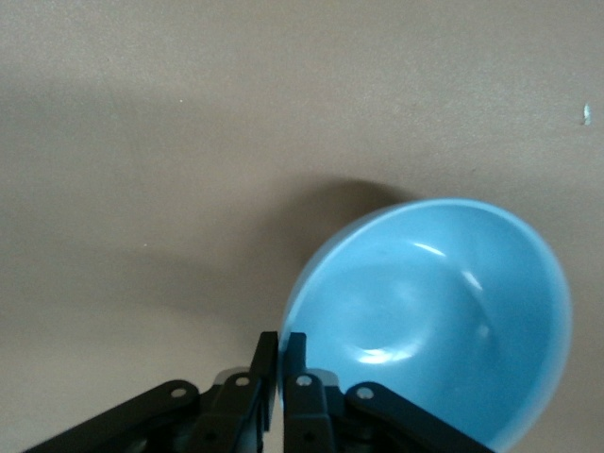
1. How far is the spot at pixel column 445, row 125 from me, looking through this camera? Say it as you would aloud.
nineteen centimetres
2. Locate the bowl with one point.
column 434, row 312
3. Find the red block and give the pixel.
no red block in this image
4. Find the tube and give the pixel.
no tube in this image
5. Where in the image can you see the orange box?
no orange box in view
